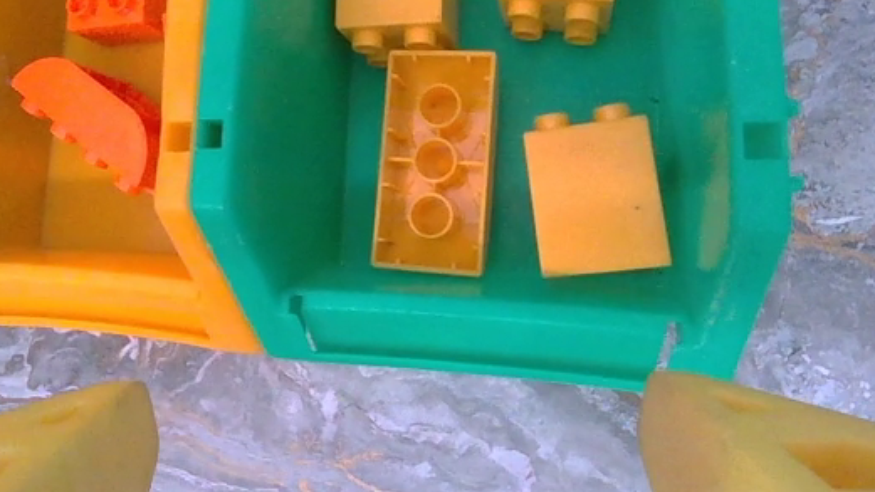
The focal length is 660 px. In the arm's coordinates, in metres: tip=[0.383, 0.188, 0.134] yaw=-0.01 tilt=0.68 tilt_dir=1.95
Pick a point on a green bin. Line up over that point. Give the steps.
Green bin: pixel (471, 329)
Where the gripper would land: (483, 351)
Gap right in the image ≈ -0.003 m
Gap up in the image ≈ 0.006 m
Image right, in the arm's axes = (cos(yaw), sin(yaw)) = (cos(-0.01), sin(-0.01)) = (1.000, -0.010)
Image up, in the arm's axes = (-sin(yaw), cos(yaw)) = (0.010, 1.000)
Move = gap right × image right + gap up × image up = -0.003 × (1.000, -0.010) + 0.006 × (0.010, 1.000) = (-0.003, 0.006) m
Goal = tip + move = (0.383, 0.188) + (-0.003, 0.006) = (0.380, 0.194) m
Length of the move = √((-0.003)² + 0.006²) = 0.007 m
Lined up before the move (within 0.02 m)? 0.007 < 0.02, so yes
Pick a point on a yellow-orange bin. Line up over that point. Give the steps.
Yellow-orange bin: pixel (36, 276)
Where the gripper would land: (483, 351)
Gap right in the image ≈ -0.133 m
Gap up in the image ≈ 0.021 m
Image right, in the arm's axes = (cos(yaw), sin(yaw)) = (cos(-0.01), sin(-0.01)) = (1.000, -0.010)
Image up, in the arm's axes = (-sin(yaw), cos(yaw)) = (0.010, 1.000)
Move = gap right × image right + gap up × image up = -0.133 × (1.000, -0.010) + 0.021 × (0.010, 1.000) = (-0.133, 0.022) m
Goal = tip + move = (0.383, 0.188) + (-0.133, 0.022) = (0.250, 0.210) m
Length of the move = √((-0.133)² + 0.022²) = 0.135 m
Lined up before the move (within 0.02 m)? 0.135 ≥ 0.02, so no
